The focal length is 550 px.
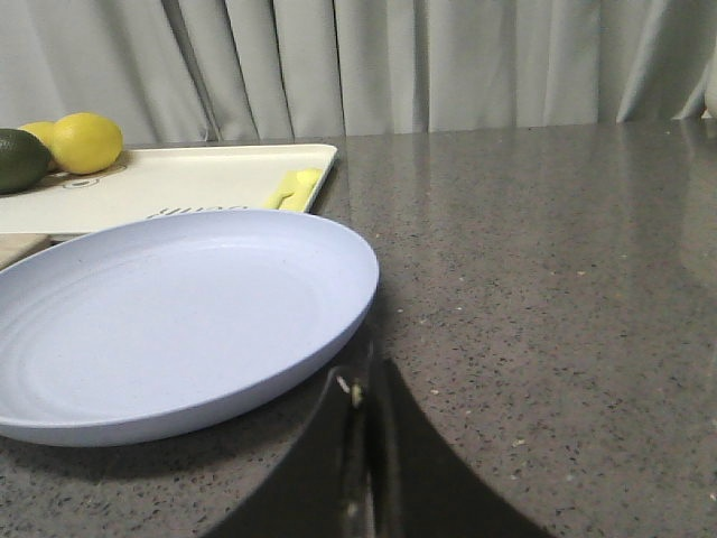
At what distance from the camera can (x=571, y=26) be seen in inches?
25.58

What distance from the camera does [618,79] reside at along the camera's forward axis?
0.686 m

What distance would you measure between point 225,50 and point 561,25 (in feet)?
1.357

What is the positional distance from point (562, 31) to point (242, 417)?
0.602m

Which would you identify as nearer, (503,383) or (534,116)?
(503,383)

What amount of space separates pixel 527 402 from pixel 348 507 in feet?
0.619

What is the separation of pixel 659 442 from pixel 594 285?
129 mm

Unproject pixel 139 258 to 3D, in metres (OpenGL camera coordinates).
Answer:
(-0.150, -0.002, -0.385)

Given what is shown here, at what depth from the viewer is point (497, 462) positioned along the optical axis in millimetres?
209

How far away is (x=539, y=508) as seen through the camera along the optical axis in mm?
190

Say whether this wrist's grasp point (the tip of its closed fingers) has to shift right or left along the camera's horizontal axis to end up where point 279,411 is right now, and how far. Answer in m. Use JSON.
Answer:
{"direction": "left", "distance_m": 0.036}

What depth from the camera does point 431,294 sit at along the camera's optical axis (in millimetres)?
332

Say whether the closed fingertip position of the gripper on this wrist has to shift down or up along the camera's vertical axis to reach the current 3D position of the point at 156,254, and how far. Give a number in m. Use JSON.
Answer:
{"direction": "up", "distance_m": 0.033}

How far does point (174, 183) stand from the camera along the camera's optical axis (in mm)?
579

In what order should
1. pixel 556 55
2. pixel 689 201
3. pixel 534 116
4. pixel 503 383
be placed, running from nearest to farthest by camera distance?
pixel 503 383 < pixel 689 201 < pixel 556 55 < pixel 534 116

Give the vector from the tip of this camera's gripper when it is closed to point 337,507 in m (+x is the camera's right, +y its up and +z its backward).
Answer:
(-0.005, 0.002, 0.050)

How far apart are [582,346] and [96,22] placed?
27.91 inches

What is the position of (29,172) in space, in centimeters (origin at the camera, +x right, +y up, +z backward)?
(-33.1, 8.5, -56.7)

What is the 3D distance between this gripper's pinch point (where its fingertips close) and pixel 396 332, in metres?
0.181

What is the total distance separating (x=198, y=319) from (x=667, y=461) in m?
0.241

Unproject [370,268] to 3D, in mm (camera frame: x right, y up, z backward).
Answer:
(9, -7, -308)

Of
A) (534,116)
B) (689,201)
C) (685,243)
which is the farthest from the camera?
(534,116)

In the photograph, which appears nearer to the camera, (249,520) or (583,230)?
(249,520)

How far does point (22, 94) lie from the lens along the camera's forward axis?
2.519 ft

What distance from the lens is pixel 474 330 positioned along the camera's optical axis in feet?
0.960

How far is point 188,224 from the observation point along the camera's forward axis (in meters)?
0.400

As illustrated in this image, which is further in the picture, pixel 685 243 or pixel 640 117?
pixel 640 117
